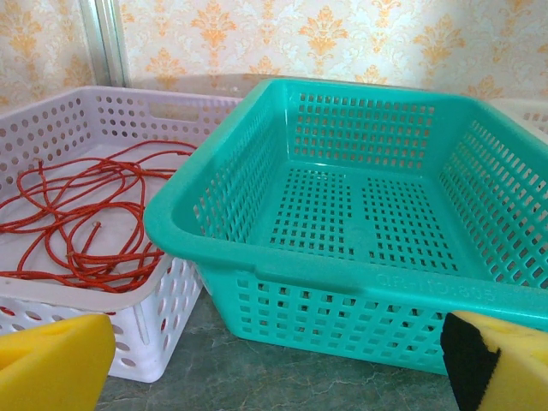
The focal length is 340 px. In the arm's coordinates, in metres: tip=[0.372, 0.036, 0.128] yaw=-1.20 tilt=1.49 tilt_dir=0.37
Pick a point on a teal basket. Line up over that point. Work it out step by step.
Teal basket: pixel (343, 283)
Spot straight below the gripper: below the picture
Error right in the picture ≈ 0.029 m
Error up in the picture ≈ 0.035 m
Picture right, in the arm's axes = (cos(yaw), sin(yaw)) = (cos(-1.20), sin(-1.20)) = (0.362, -0.932)
Picture up, in the arm's axes = (-sin(yaw), cos(yaw)) = (0.932, 0.362)
Move = error right × picture right + error up × picture up = 0.029 × (0.362, -0.932) + 0.035 × (0.932, 0.362) = (0.043, -0.014) m
New position = tip + move = (0.372, 0.036) + (0.043, -0.014) = (0.415, 0.022) m
Distance to move = √(0.043² + (-0.014)²) = 0.045 m
Lined up already (within 0.02 m)? 0.045 ≥ 0.02, so no
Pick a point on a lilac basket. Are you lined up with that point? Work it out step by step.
Lilac basket: pixel (162, 107)
Spot straight below the gripper: below the picture
Error right in the picture ≈ -0.145 m
Error up in the picture ≈ 0.377 m
Picture right, in the arm's axes = (cos(yaw), sin(yaw)) = (cos(-1.20), sin(-1.20)) = (0.362, -0.932)
Picture up, in the arm's axes = (-sin(yaw), cos(yaw)) = (0.932, 0.362)
Move = error right × picture right + error up × picture up = -0.145 × (0.362, -0.932) + 0.377 × (0.932, 0.362) = (0.299, 0.272) m
New position = tip + move = (0.372, 0.036) + (0.299, 0.272) = (0.671, 0.308) m
Distance to move = √(0.299² + 0.272²) = 0.404 m
Lined up (within 0.02 m)? 0.404 ≥ 0.02, so no
